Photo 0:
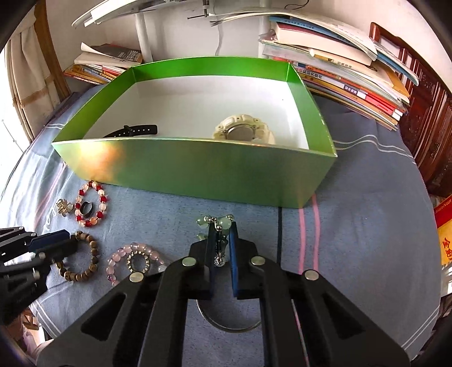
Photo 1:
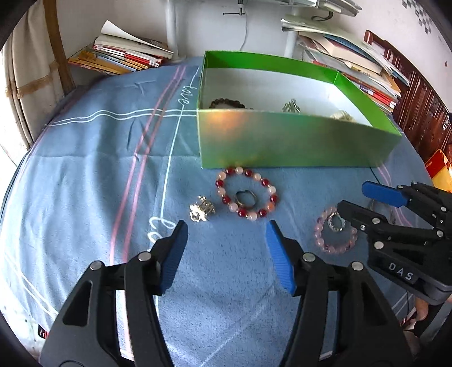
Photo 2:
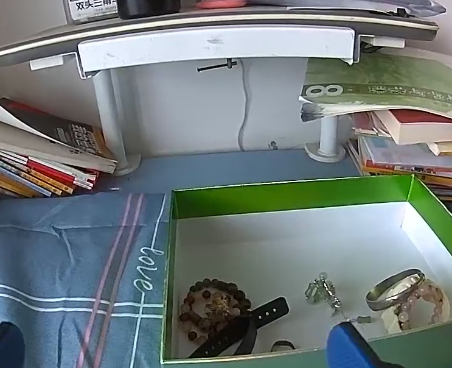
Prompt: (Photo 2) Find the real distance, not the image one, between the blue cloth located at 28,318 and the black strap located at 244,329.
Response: Roughly 210 mm

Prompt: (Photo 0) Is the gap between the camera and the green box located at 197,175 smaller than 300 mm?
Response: Yes

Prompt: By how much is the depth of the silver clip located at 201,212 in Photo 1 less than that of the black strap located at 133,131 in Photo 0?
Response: 55 mm

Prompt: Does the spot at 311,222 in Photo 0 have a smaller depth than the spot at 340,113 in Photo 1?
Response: Yes

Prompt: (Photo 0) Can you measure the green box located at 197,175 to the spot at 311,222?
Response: Roughly 108 mm

